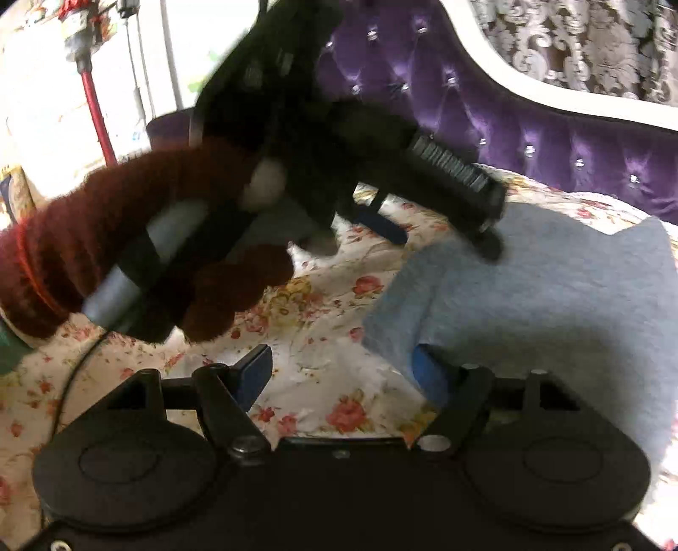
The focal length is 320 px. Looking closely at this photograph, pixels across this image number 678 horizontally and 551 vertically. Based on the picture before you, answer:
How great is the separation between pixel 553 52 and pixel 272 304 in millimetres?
583

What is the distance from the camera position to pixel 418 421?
0.472 feet

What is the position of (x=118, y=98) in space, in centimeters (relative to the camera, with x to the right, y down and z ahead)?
(-72.6, -58.5, 70.3)

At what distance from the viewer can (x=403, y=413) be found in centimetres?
15.0

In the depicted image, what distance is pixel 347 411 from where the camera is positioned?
159 mm

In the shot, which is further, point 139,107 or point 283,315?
point 139,107

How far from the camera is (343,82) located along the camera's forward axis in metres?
0.542

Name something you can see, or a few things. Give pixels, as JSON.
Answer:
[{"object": "grey cloth", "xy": [551, 297]}, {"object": "dark red fuzzy glove", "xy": [105, 237]}, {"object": "thin cable", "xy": [76, 373]}]

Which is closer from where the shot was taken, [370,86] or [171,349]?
[171,349]

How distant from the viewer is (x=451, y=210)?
0.117 metres

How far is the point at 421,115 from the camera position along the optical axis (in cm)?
51.7

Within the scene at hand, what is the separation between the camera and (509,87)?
411 mm

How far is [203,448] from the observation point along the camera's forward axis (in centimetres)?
5.2

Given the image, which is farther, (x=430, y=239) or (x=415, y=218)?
(x=415, y=218)

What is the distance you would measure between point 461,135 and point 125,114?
38.68 inches

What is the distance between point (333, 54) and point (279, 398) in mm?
622

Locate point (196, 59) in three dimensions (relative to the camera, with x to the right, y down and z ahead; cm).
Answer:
(-36.6, -54.6, 58.6)

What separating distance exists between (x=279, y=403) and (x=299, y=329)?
2.31 inches
